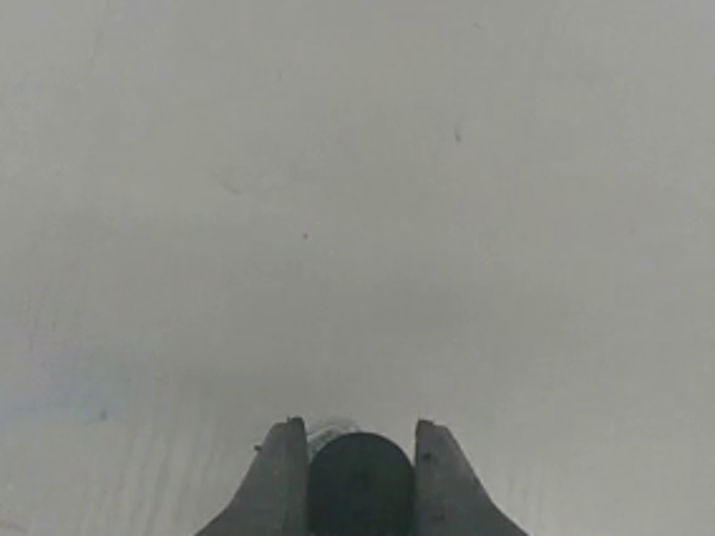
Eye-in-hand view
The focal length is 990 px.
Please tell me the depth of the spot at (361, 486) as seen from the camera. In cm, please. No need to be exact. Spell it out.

thirteen centimetres

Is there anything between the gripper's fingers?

Yes, a dark object with a rounded top edge appears between the two grey fingers.

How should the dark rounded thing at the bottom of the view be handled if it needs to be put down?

Lower it gently until it rests steadily on the surface, then open the fingers slowly.

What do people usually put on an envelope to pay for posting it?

A postage stamp

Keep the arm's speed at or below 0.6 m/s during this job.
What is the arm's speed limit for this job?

0.6 m/s

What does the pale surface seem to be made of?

It looks like a smooth, painted or laminated board with a few marks on it, though the exact material isn't clear.

